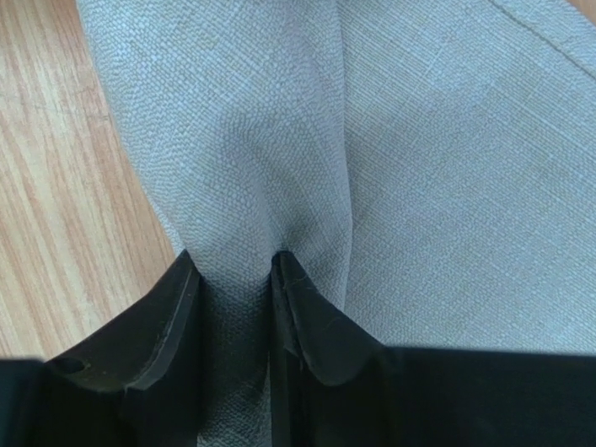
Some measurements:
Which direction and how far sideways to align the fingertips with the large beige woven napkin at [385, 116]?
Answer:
4.2 cm right
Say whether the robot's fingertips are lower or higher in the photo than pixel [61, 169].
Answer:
lower
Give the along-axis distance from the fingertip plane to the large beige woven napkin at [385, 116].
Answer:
3.2 cm
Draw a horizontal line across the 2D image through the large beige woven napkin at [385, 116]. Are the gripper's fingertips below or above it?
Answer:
below
